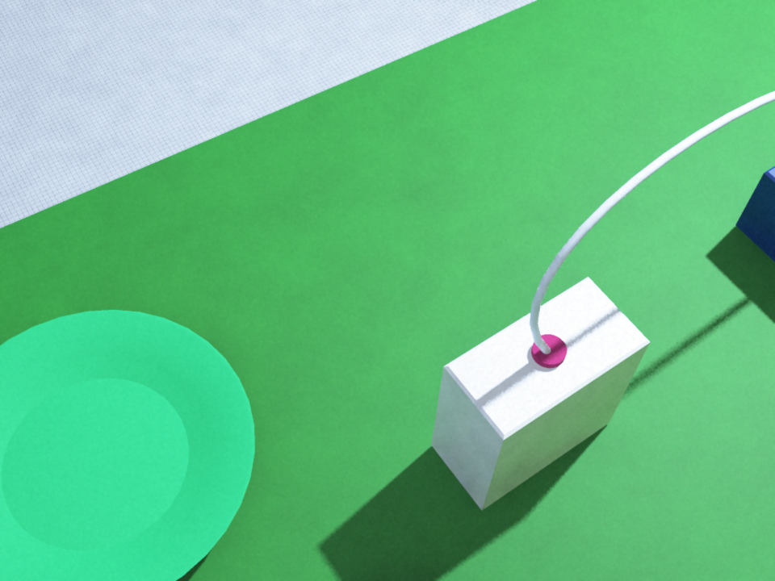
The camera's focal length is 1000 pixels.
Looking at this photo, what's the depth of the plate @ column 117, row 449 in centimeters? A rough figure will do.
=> 72 cm
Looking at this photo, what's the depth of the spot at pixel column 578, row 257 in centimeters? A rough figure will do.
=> 83 cm
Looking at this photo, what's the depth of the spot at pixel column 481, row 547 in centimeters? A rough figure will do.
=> 69 cm
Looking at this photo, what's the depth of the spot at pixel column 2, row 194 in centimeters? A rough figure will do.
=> 186 cm
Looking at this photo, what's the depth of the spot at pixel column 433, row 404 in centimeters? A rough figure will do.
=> 75 cm
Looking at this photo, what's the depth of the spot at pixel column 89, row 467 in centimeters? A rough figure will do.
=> 71 cm
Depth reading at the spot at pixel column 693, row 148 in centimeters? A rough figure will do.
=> 89 cm
